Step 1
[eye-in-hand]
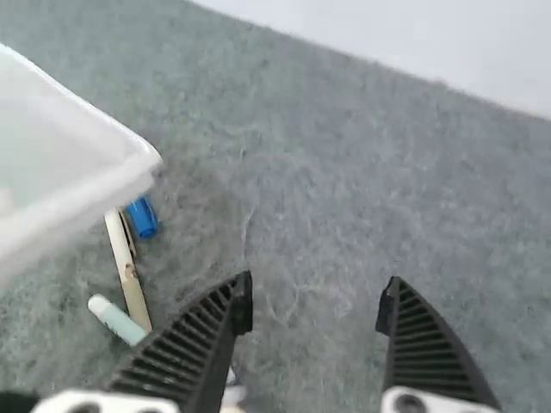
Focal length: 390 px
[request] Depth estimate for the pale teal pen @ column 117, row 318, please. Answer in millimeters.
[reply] 262
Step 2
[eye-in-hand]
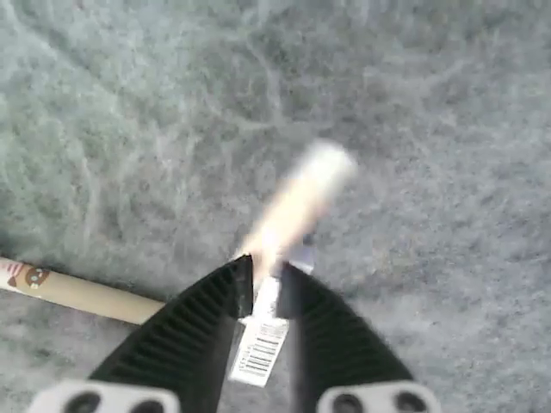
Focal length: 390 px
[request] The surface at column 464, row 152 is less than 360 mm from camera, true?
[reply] yes
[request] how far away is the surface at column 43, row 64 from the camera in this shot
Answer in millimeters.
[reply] 148
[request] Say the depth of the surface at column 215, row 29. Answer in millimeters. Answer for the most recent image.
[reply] 137
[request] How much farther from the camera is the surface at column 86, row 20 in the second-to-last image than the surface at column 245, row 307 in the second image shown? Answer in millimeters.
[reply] 332
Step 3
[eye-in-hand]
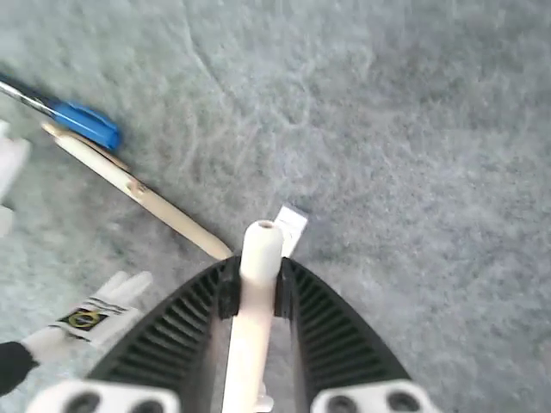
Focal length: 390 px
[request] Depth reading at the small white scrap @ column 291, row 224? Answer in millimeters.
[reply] 242
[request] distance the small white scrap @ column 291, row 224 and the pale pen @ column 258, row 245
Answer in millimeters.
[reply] 117
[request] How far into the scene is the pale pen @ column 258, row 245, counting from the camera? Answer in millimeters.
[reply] 125
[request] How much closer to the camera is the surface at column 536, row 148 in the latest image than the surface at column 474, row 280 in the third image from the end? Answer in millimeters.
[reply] 103
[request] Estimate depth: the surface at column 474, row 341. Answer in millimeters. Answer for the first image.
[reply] 286
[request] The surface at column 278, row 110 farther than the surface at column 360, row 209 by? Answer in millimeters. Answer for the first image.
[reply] 57
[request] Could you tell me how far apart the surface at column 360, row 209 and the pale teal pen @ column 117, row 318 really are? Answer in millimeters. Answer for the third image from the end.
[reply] 209
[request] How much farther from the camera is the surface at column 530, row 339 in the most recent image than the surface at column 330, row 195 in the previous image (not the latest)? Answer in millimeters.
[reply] 62
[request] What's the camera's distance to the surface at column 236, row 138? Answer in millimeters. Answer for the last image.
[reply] 257
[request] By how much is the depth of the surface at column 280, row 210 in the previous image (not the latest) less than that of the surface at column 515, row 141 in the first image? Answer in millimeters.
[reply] 241
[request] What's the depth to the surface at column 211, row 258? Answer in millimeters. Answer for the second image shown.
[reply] 169
